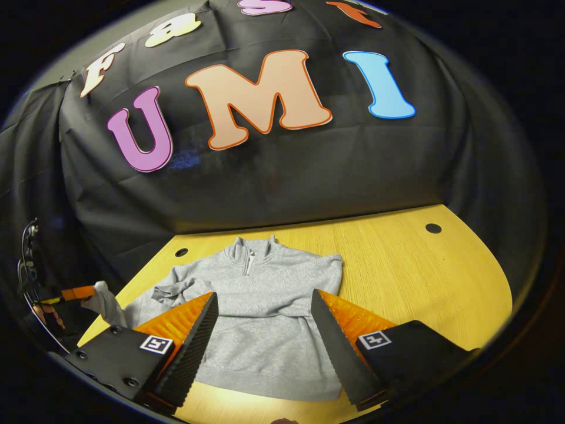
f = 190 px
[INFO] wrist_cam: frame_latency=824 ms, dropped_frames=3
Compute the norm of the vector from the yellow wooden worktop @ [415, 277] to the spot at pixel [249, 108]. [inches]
25.6
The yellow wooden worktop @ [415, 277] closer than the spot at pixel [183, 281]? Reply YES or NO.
YES
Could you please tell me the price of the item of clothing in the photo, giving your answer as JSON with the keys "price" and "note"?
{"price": null, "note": "The price can't be told from the photo."}
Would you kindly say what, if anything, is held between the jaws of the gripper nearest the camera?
Nothing appears to be gripped between the jaws, which are open.
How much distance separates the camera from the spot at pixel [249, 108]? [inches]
18.3
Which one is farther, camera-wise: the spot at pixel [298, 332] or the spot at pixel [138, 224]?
spot at pixel [138, 224]
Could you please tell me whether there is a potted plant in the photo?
No, there isn't.
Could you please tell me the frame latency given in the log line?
The frame latency in the log line is 824 ms.
